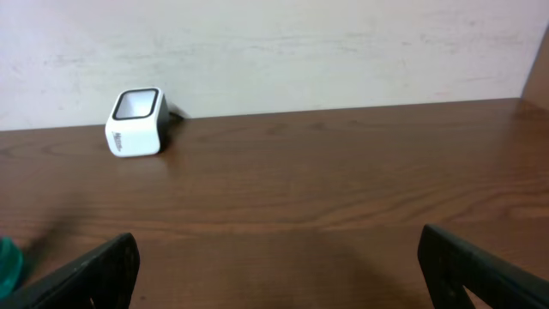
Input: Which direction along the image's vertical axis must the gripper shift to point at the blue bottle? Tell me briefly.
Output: Go down.
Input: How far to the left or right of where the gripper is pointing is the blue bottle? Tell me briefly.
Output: Estimate: 0.267 m to the left.
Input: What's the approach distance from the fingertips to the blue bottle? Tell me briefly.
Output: Around 0.140 m forward.
